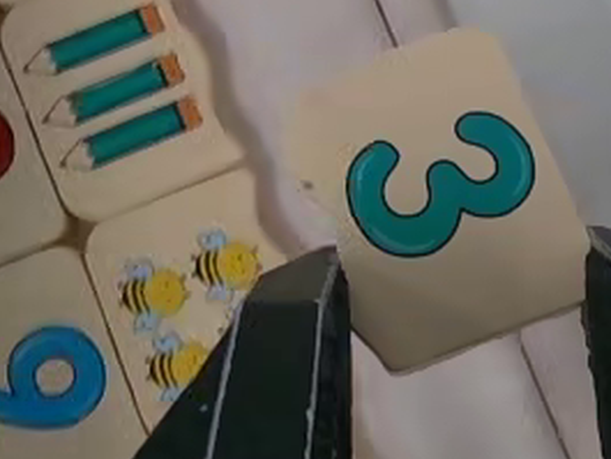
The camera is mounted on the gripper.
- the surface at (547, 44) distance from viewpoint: 0.141 meters.
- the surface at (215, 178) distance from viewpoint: 0.139 meters.
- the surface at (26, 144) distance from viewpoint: 0.140 meters.
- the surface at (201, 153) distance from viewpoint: 0.139 meters.
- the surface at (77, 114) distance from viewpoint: 0.140 meters.
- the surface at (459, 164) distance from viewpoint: 0.098 meters.
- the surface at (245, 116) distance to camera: 0.140 meters.
